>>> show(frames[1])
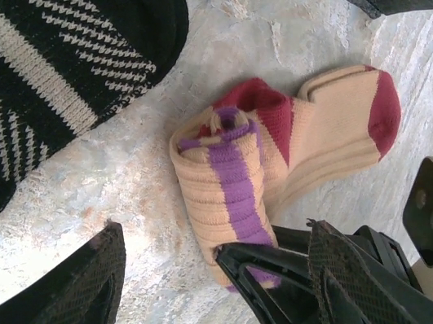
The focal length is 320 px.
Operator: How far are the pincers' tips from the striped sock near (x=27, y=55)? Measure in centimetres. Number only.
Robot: 9
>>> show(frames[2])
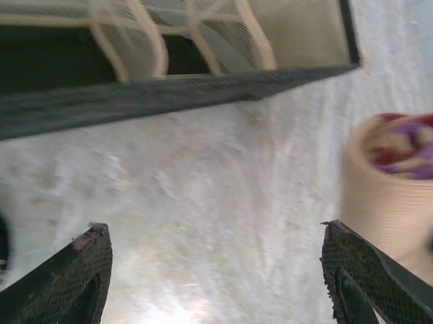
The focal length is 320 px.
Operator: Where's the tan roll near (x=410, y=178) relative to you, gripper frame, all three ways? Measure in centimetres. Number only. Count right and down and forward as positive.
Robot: (7, 0, 3)
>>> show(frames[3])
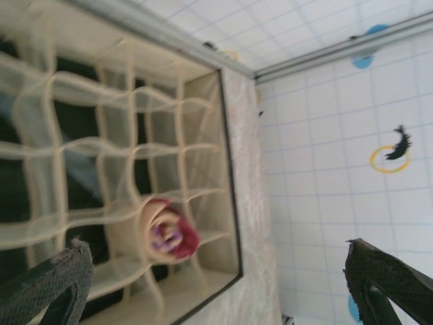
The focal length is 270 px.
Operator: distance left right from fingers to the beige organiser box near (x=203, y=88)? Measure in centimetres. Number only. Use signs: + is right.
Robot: -2
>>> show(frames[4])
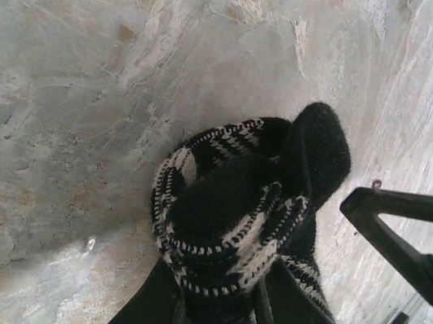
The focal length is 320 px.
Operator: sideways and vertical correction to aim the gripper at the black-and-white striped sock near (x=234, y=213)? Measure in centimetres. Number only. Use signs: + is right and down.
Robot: (0, -2)
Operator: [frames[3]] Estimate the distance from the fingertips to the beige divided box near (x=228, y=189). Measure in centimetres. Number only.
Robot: 29
